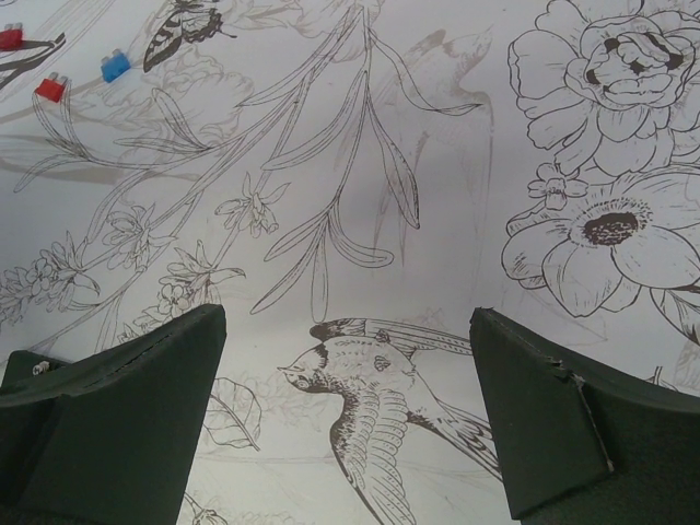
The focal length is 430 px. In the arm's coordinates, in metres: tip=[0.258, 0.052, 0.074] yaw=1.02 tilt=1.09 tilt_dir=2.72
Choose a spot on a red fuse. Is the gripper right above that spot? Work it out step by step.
Red fuse: at (51, 88)
Where the gripper would land: (377, 327)
Error right in the image: about -0.225 m
Error up in the image: about 0.168 m
Image right, in the arm's axes = (cos(yaw), sin(yaw)) = (cos(1.02), sin(1.02)) = (0.523, 0.852)
Image up, in the arm's axes = (-sin(yaw), cos(yaw)) = (-0.852, 0.523)
Move = error right * image right + error up * image up = -0.225 * (0.523, 0.852) + 0.168 * (-0.852, 0.523) = (-0.261, -0.104) m
New position = tip + move = (0.258, 0.052) + (-0.261, -0.104) = (-0.003, -0.052) m
Length of the move = sqrt((-0.261)^2 + (-0.104)^2) = 0.281 m
Lined up (within 0.02 m)? 0.281 >= 0.02, so no
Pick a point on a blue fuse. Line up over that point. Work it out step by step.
Blue fuse: at (115, 65)
Where the gripper would land: (377, 327)
Error right in the image: about -0.172 m
Error up in the image: about 0.175 m
Image right, in the arm's axes = (cos(yaw), sin(yaw)) = (cos(1.02), sin(1.02)) = (0.523, 0.852)
Image up, in the arm's axes = (-sin(yaw), cos(yaw)) = (-0.852, 0.523)
Move = error right * image right + error up * image up = -0.172 * (0.523, 0.852) + 0.175 * (-0.852, 0.523) = (-0.239, -0.055) m
New position = tip + move = (0.258, 0.052) + (-0.239, -0.055) = (0.019, -0.003) m
Length of the move = sqrt((-0.239)^2 + (-0.055)^2) = 0.245 m
Lined up before moving (within 0.02 m)? 0.245 >= 0.02, so no
